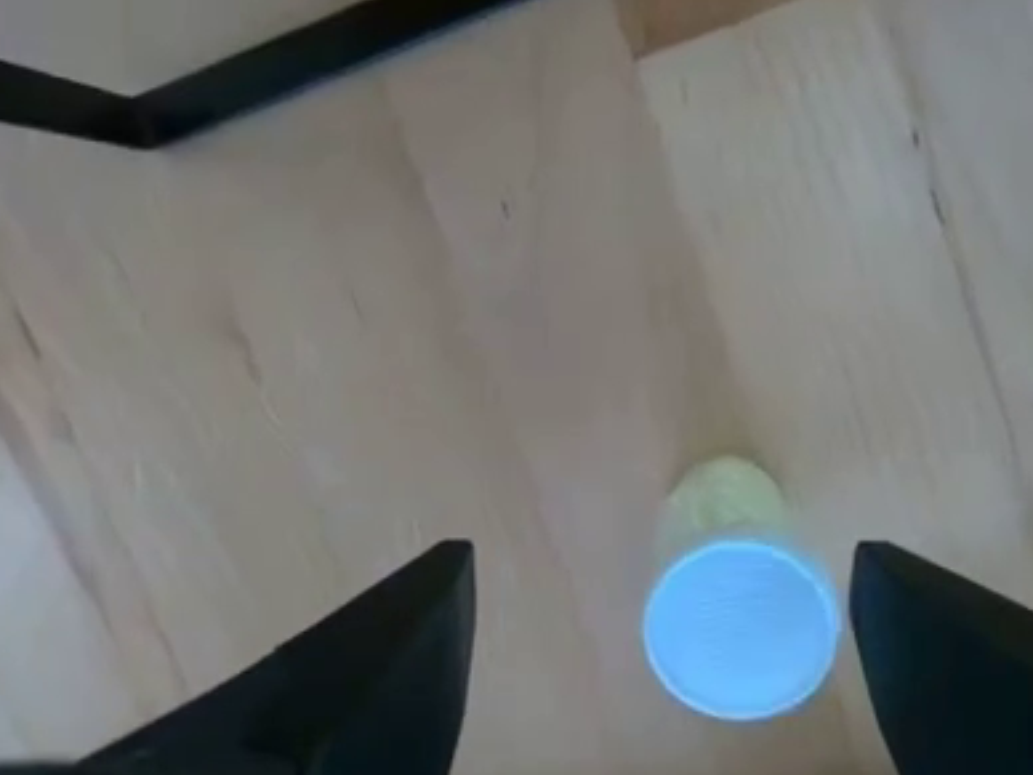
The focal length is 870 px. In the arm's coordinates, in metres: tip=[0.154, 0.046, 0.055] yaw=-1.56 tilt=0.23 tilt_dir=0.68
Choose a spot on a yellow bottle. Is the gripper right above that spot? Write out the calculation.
Yellow bottle: pixel (736, 616)
Spot straight below the gripper: (686, 551)
Offset right in the image ≈ 0.007 m
Offset up in the image ≈ -0.009 m
Image right, in the arm's axes = (cos(yaw), sin(yaw)) = (cos(-1.56), sin(-1.56)) = (0.011, -1.000)
Image up, in the arm's axes = (-sin(yaw), cos(yaw)) = (1.000, 0.011)
Move = offset right × image right + offset up × image up = 0.007 × (0.011, -1.000) + (-0.009) × (1.000, 0.011) = (-0.009, -0.007) m
New position = tip + move = (0.154, 0.046) + (-0.009, -0.007) = (0.145, 0.039) m
Length of the move = √((-0.009)² + (-0.007)²) = 0.011 m
Lined up (within 0.02 m)? 0.011 < 0.02, so yes
